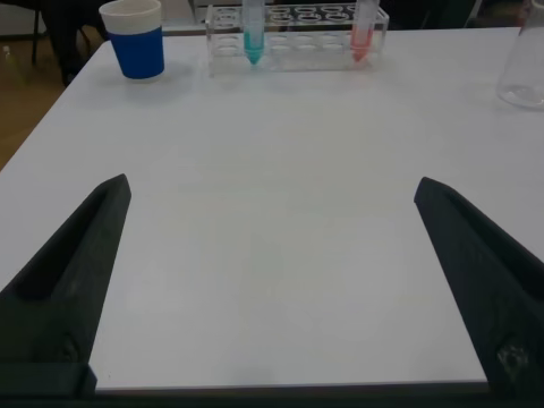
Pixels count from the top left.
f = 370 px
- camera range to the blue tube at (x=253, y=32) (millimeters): 478
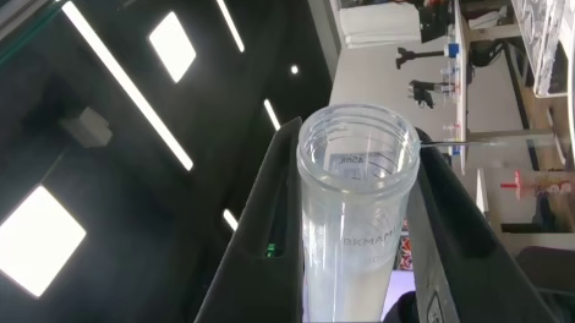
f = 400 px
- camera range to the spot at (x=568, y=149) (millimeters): 2539
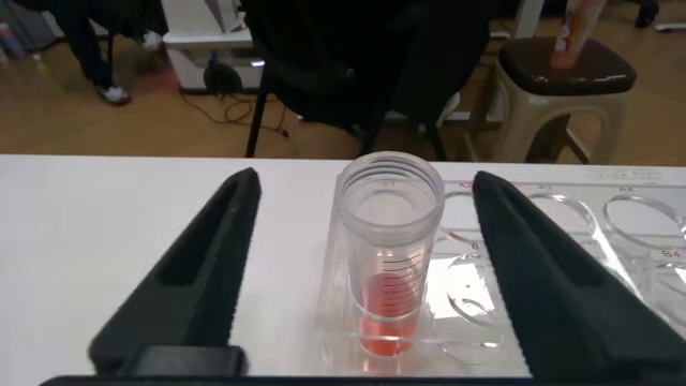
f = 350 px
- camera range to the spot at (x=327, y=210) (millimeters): 259
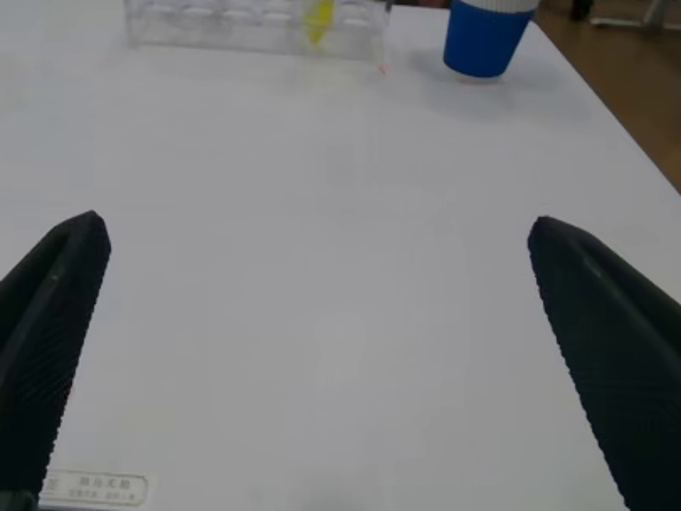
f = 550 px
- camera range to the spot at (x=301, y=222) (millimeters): 341
